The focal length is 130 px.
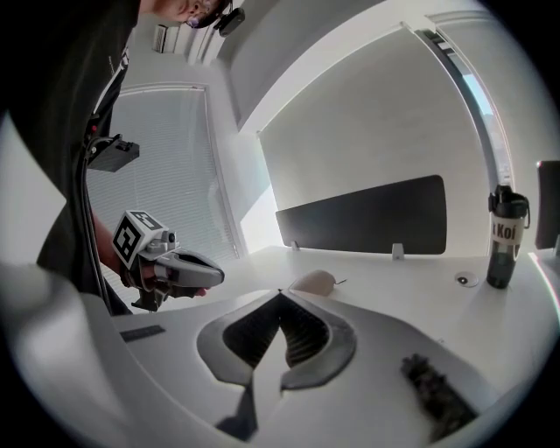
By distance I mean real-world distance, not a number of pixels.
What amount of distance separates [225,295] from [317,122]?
3.282ft

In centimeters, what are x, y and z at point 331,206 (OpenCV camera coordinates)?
(21.2, -6.8, 53.8)

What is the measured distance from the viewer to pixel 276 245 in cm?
103.1

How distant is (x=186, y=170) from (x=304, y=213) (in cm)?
87.3

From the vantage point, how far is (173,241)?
205 mm

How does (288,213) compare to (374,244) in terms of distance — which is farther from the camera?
(288,213)

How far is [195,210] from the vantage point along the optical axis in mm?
816

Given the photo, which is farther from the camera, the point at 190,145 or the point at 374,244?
the point at 190,145

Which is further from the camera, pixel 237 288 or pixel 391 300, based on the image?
pixel 237 288

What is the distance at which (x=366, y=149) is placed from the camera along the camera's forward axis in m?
0.518

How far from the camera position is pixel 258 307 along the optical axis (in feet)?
0.263

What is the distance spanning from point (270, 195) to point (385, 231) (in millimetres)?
920

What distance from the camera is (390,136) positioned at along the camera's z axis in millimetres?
418

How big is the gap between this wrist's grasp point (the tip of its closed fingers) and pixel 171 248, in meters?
0.216

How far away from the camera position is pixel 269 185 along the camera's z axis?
1.145 metres

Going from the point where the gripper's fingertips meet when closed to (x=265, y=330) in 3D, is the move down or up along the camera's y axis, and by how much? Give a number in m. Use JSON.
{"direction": "down", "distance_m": 0.028}

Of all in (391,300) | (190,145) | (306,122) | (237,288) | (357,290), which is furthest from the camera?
(190,145)

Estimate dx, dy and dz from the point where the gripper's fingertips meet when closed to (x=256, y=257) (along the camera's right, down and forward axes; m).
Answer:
(-0.155, 0.178, 0.744)

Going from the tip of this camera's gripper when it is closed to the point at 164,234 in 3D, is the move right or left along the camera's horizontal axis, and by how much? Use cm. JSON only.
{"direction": "left", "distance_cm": 20.3}

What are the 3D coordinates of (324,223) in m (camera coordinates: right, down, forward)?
(0.197, 0.003, 0.590)

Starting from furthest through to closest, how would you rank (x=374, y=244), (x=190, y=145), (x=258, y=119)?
1. (x=258, y=119)
2. (x=190, y=145)
3. (x=374, y=244)

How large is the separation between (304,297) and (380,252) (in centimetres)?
48.4

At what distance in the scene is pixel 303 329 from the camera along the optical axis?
0.239 feet

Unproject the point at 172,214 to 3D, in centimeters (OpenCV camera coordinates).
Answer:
(-72.2, -5.4, 73.4)

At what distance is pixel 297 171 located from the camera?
0.864 m

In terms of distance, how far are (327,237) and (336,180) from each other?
1.066 feet

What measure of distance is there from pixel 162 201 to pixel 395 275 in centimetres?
123.4
